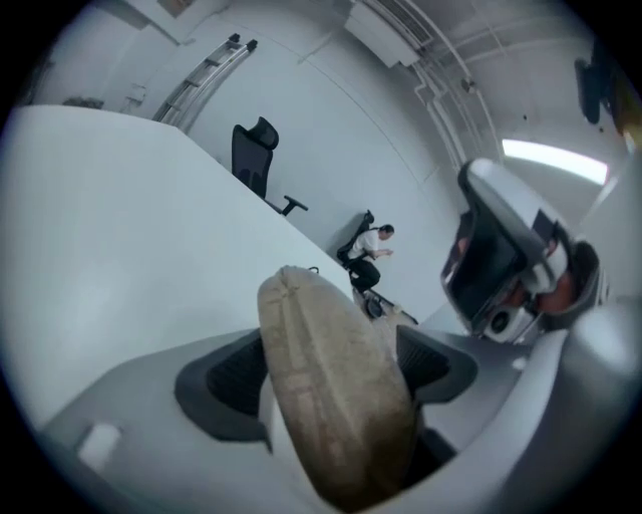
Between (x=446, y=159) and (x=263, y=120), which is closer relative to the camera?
(x=263, y=120)

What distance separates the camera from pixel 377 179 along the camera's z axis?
6.323ft

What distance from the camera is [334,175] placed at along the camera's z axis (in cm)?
181.6

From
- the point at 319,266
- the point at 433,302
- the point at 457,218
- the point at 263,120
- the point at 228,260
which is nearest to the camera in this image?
the point at 228,260

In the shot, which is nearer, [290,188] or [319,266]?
[319,266]

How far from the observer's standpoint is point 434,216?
240.6 cm

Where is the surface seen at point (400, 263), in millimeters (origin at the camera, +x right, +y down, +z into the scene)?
(1425, 198, 2783)

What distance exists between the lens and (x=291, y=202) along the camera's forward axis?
1.183 m

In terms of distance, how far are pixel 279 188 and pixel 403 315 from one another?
3936 millimetres

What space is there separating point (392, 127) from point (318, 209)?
1.532 meters

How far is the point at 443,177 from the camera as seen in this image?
204.5 centimetres

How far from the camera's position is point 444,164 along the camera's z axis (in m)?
1.927

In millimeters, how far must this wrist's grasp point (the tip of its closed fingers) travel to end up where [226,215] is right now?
262

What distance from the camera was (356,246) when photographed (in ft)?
6.496

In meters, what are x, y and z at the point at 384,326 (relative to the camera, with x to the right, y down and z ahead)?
(1.013, 1.314, 2.447)

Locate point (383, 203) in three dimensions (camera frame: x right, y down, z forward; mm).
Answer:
(832, -751, 2118)

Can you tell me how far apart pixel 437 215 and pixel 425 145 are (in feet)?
4.176

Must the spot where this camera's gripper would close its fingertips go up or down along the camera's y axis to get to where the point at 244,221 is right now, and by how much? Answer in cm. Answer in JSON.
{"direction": "up", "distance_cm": 11.5}

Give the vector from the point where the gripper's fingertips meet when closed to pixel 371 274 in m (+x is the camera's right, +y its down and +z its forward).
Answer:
(0.611, 0.246, 1.965)

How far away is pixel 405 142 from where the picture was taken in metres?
1.702

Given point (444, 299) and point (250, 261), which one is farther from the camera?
point (444, 299)

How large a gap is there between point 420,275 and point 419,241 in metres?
0.955

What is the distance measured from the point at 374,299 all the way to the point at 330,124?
2680 mm

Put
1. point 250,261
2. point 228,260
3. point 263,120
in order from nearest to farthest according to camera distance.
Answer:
point 228,260 → point 250,261 → point 263,120

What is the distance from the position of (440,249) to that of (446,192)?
1246 millimetres

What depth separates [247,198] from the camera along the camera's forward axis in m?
0.324

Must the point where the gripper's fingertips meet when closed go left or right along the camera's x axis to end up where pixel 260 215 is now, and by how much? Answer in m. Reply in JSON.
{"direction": "left", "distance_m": 0.161}
